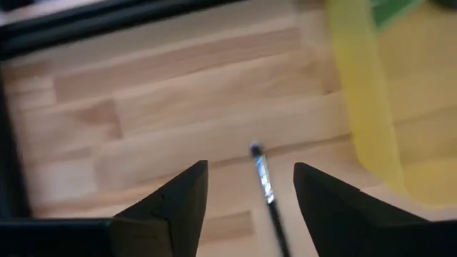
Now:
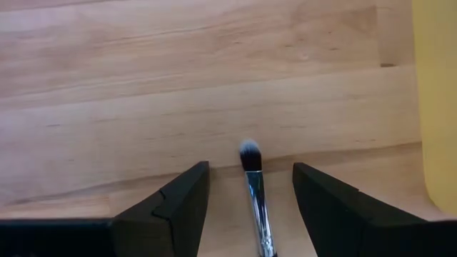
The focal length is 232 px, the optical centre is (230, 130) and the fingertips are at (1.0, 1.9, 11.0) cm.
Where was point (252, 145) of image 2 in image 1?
[255, 144]
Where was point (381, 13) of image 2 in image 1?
[320, 65]
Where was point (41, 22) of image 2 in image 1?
[148, 90]
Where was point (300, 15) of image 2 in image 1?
[275, 73]
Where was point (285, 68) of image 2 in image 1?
[270, 101]
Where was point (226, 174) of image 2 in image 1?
[245, 160]
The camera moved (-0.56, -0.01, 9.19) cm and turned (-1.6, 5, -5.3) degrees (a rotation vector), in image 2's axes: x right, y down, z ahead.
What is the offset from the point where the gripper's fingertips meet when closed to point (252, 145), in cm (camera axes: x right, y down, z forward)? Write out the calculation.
Match in image 1: (255, 144)
Lens distortion: small
Corrected for the turn = (255, 144) rotated by (1.6, -5, 5.3) degrees = (234, 139)
Parallax in x = 234 - 252 = -18 px
Pixels from centre = 234 - 230 = 4 px
Depth = (focal length * move right - pixels from centre * move ahead) / parallax = (232 * (-0.56) - 4 * 9.19) / (-18) = (-129.92 - 36.76) / (-18) = -166.68 / (-18) = 9.3 cm
Right of the camera = (x - centre x) * depth / focal length = (252 - 230) * 9.3 / 232 = 0.9 cm
Down from the camera = (y - centre y) * depth / focal length = (145 - 130) * 9.3 / 232 = 0.6 cm
Offset = (right, down, depth) - fingertips = (0.9, 0.6, 9.3) - (1.0, 1.9, 11.0) = (-0.1, -1.3, -1.7) cm
Would closing now pinch that exact spot? maybe
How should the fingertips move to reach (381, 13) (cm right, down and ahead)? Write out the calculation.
Match in image 1: (320, 65)
Lens distortion: small
Corrected for the turn = (320, 65) rotated by (1.6, -5, 5.3) degrees = (304, 68)
Parallax in x = 304 - 381 = -77 px
Pixels from centre = 304 - 230 = 74 px
Depth = (focal length * move right - pixels from centre * move ahead) / parallax = (232 * (-0.56) - 74 * 9.19) / (-77) = (-129.92 - 680.06) / (-77) = -809.98 / (-77) = 10.5 cm
Right of the camera = (x - centre x) * depth / focal length = (381 - 230) * 10.5 / 232 = 6.8 cm
Down from the camera = (y - centre y) * depth / focal length = (13 - 130) * 10.5 / 232 = -5.3 cm
Offset = (right, down, depth) - fingertips = (6.8, -5.3, 10.5) - (1.0, 1.9, 11.0) = (5.8, -7.2, -0.5) cm
Would closing now pinch that exact spot? no
